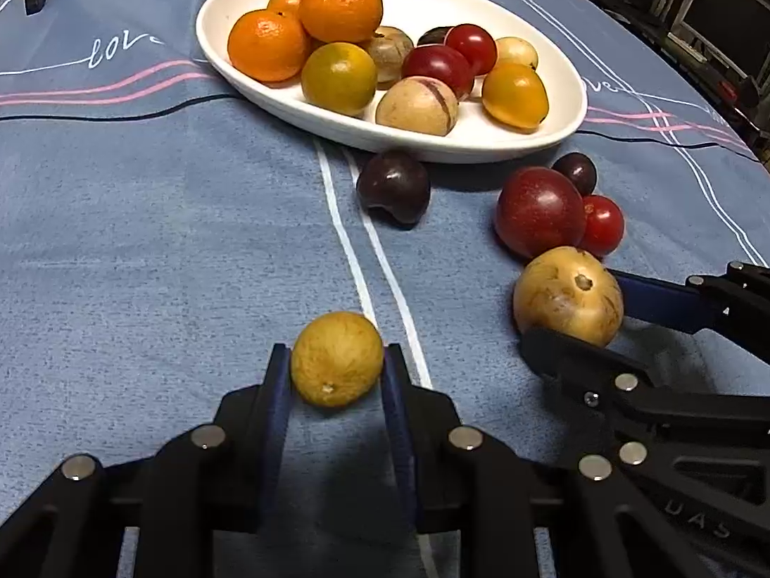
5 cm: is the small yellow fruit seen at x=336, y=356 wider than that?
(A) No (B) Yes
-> A
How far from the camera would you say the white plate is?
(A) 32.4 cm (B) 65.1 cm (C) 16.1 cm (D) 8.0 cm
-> A
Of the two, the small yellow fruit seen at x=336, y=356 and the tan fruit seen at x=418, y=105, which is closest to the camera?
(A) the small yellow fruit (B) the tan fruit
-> A
